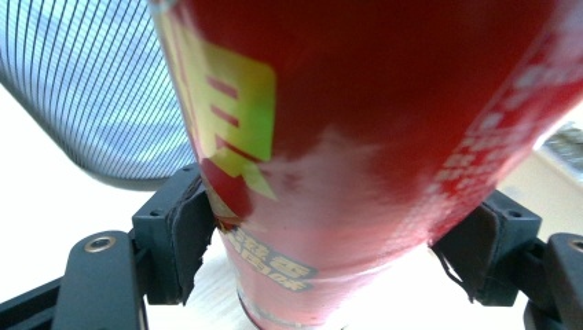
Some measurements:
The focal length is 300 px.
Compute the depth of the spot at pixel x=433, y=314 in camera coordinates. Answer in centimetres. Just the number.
21.1
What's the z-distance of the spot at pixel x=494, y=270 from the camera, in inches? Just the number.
2.9
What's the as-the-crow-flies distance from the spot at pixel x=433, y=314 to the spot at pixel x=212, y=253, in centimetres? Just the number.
16.6
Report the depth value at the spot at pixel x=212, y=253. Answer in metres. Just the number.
0.226
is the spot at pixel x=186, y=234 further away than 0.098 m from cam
Nope
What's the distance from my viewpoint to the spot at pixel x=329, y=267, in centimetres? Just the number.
6.8
